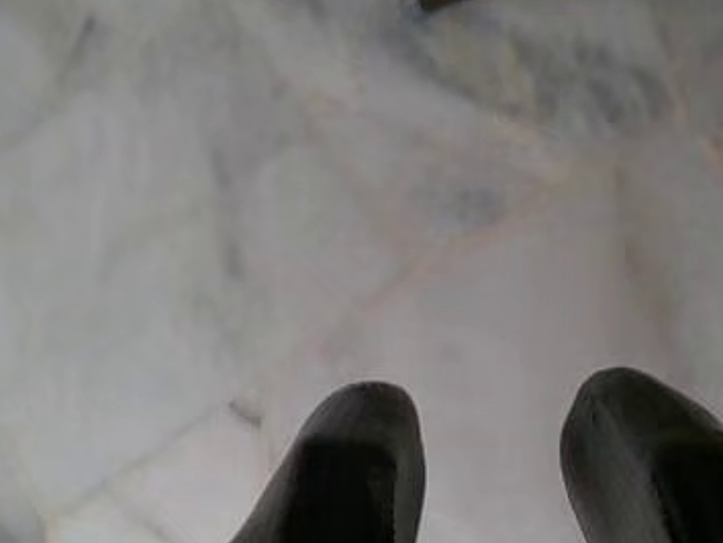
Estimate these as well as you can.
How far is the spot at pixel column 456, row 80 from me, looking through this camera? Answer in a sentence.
Looking through the camera, the spot at pixel column 456, row 80 is about 72.6 centimeters away.
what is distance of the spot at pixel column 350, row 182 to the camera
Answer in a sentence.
Relative to the camera, the spot at pixel column 350, row 182 sits at a depth of 72.6 centimeters.
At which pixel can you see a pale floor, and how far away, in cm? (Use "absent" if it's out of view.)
column 387, row 168, 72.1 centimeters
